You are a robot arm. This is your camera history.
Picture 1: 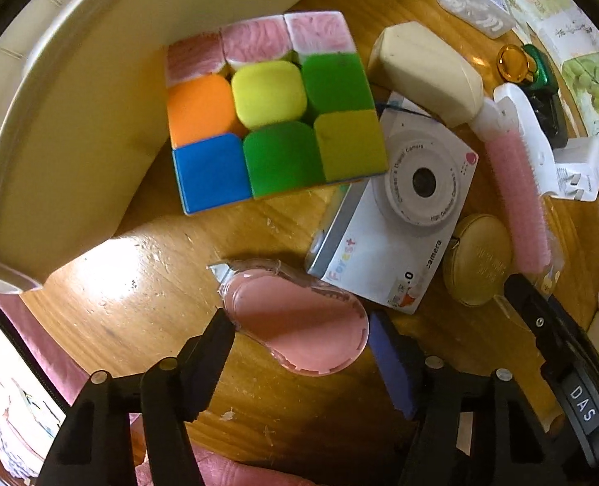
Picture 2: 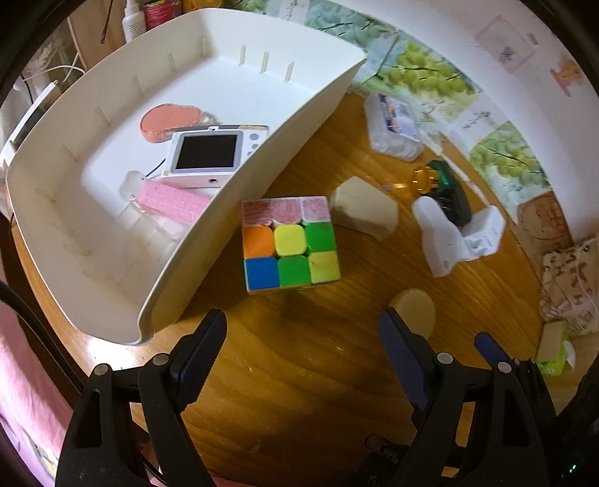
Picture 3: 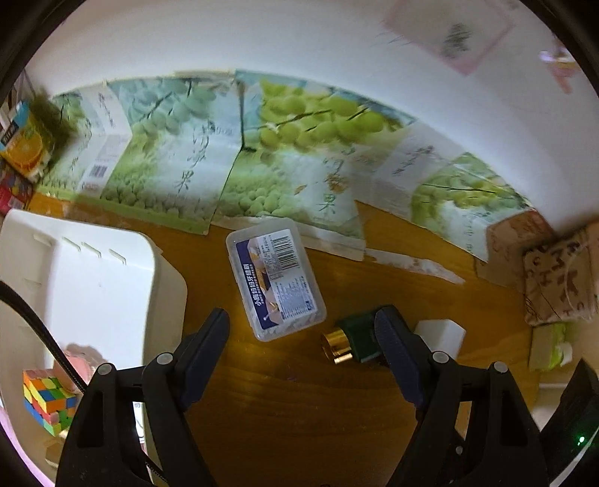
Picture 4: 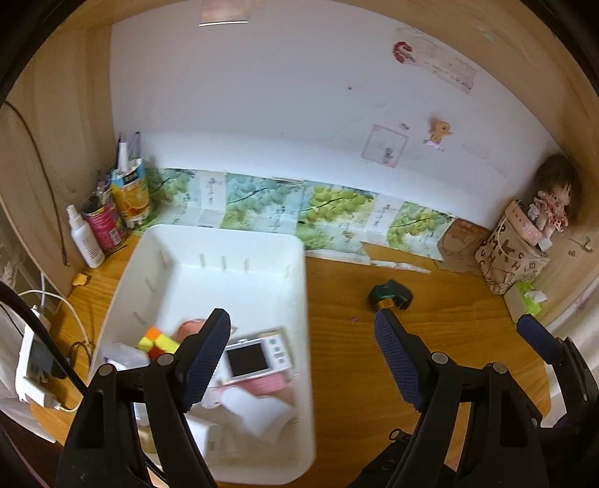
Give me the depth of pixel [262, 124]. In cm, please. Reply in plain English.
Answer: Maybe 34.5 cm.
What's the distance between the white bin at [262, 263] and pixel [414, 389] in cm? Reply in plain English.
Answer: About 32.1 cm.
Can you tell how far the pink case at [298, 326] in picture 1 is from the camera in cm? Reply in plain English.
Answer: It's about 10.7 cm away.
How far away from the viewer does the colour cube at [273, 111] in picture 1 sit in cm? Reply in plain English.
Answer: About 5.6 cm from the camera.
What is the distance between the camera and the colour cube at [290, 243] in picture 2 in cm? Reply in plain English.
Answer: Roughly 13.2 cm.
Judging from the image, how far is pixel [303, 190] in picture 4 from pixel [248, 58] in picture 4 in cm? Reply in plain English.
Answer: It's about 26.9 cm.
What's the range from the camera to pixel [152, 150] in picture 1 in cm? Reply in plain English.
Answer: It's 9.4 cm away.
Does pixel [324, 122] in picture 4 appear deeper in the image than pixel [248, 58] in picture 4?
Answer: yes
